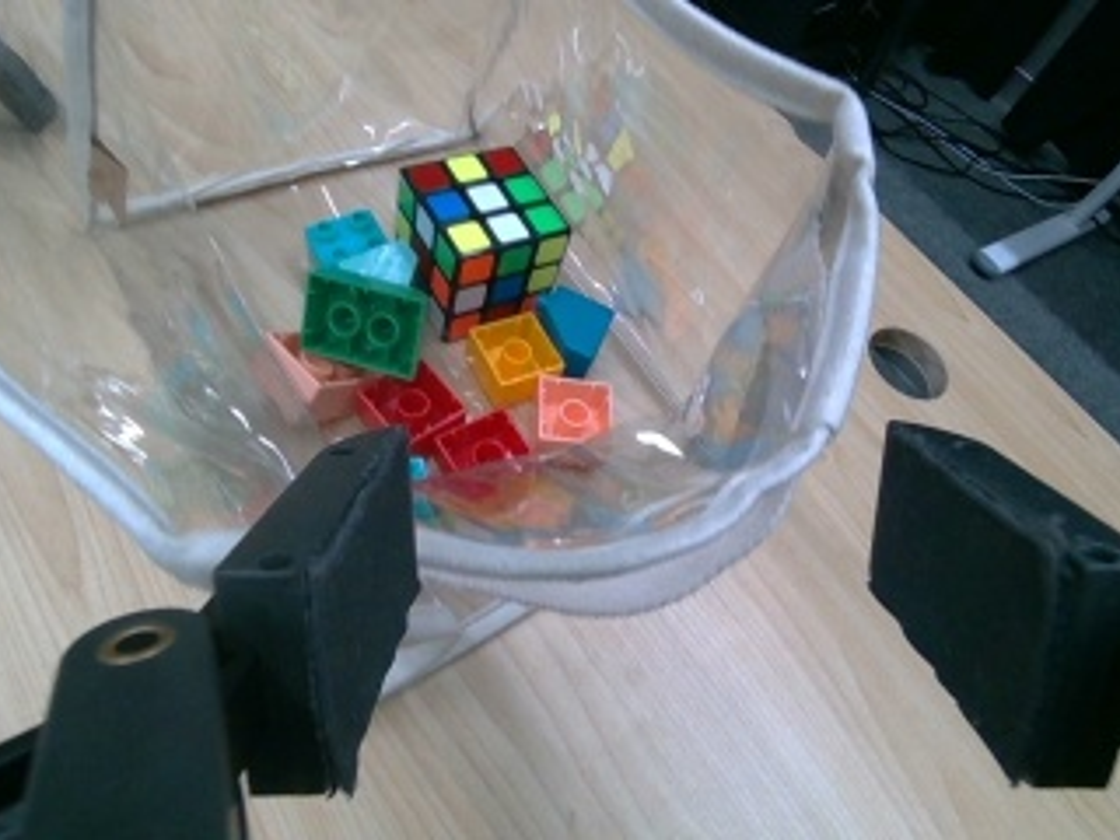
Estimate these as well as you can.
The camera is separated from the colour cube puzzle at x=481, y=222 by 315 millimeters.
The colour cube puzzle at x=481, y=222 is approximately 62 millimeters in width.
